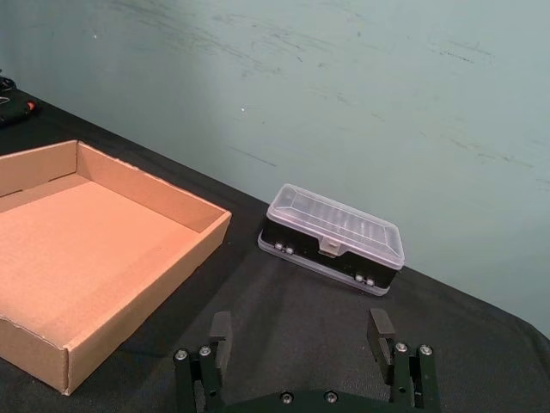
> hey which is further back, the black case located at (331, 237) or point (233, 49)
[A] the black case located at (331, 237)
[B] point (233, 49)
[B] point (233, 49)
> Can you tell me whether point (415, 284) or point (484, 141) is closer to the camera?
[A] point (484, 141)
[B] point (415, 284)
[B] point (415, 284)
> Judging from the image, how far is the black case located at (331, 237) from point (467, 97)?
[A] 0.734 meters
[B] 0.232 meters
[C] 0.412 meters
[C] 0.412 meters
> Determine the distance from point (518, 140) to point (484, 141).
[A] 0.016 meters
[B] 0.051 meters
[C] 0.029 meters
[B] 0.051 meters
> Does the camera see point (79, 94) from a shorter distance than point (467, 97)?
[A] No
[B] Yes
[A] No
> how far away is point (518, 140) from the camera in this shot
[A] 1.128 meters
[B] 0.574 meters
[B] 0.574 meters
